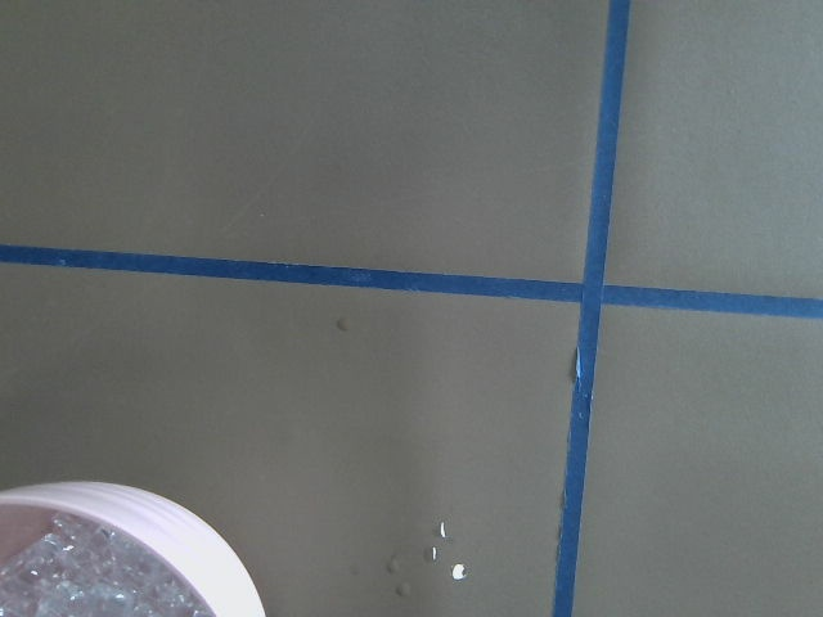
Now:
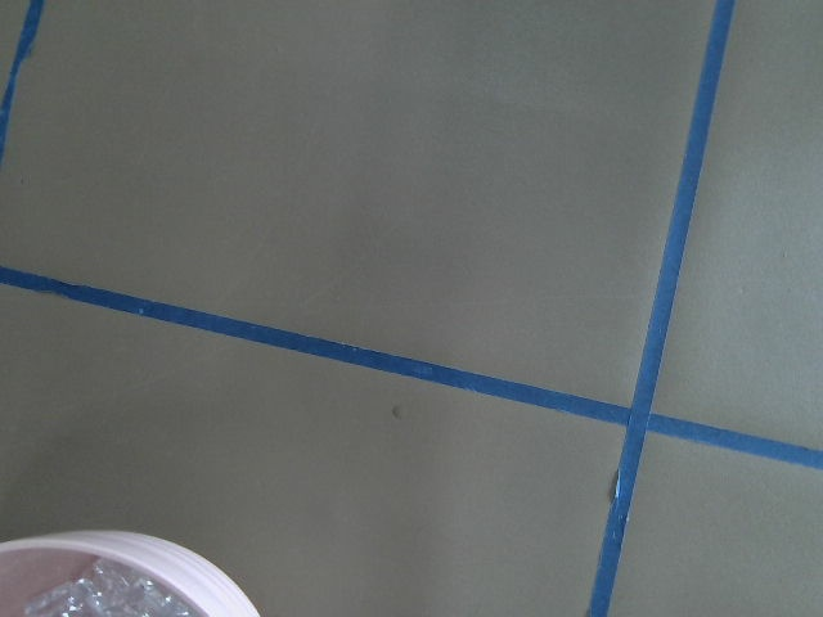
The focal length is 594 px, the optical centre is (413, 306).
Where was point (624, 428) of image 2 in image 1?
[578, 305]
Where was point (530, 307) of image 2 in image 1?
[463, 193]
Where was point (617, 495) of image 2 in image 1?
[579, 374]
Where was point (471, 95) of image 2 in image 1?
out of view
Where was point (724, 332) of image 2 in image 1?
[673, 187]
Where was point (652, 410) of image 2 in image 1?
[605, 282]
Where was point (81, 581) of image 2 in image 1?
[48, 536]
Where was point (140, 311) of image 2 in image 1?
[62, 262]
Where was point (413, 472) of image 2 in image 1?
[367, 383]
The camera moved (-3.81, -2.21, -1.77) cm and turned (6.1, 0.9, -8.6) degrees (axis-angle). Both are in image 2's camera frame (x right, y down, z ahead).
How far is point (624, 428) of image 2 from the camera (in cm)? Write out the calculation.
Same point in image 1: (578, 305)
Lens distortion: small
Corrected for the turn = (578, 305) rotated by (-6.1, -0.9, 8.6) degrees = (563, 392)
Parallax in x = 563 - 624 = -61 px
Pixels from centre = 563 - 413 = 150 px
Depth = (focal length * move right - pixels from centre * move ahead) / parallax = (594 * (-3.81) - 150 * (-1.77)) / (-61) = (-2263.14 - (-265.5)) / (-61) = -1997.64 / (-61) = 32.7 cm
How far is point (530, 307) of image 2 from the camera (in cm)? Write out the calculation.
Same point in image 1: (463, 193)
Lens distortion: small
Corrected for the turn = (463, 193) rotated by (-6.1, -0.9, 8.6) degrees = (464, 265)
Parallax in x = 464 - 530 = -66 px
Pixels from centre = 464 - 413 = 51 px
Depth = (focal length * move right - pixels from centre * move ahead) / parallax = (594 * (-3.81) - 51 * (-1.77)) / (-66) = (-2263.14 - (-90.27)) / (-66) = -2172.87 / (-66) = 32.9 cm
